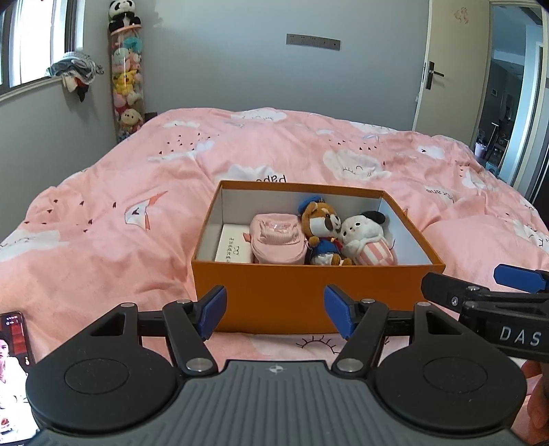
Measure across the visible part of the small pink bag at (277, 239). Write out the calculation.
True span ≈ 8.4 cm
Endpoints: (251, 239), (305, 239)
Apparent span = 305 - 251 = 54 px
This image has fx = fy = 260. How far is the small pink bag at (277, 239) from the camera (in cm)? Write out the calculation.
Distance = focal length · true span / apparent span = 260 · 8.4 / 54 = 40.4 cm
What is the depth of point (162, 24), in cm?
142.6
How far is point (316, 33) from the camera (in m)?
1.56
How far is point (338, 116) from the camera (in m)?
1.96
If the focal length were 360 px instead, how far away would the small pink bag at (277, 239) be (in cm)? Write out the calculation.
Distance = focal length · true span / apparent span = 360 · 8.4 / 54 = 56.0 cm
